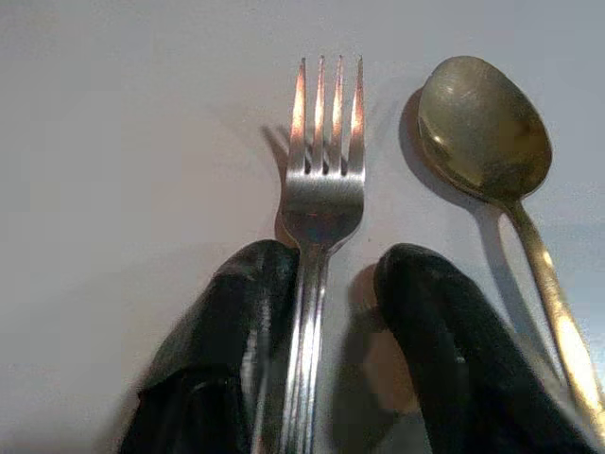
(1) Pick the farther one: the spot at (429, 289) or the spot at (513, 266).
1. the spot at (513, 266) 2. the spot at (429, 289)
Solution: 1
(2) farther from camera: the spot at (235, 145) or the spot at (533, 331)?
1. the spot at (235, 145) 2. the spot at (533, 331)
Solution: 1
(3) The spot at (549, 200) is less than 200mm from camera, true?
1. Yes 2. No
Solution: 1
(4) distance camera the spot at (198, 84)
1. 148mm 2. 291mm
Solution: 1
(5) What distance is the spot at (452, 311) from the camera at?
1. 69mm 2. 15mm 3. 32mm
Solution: 1
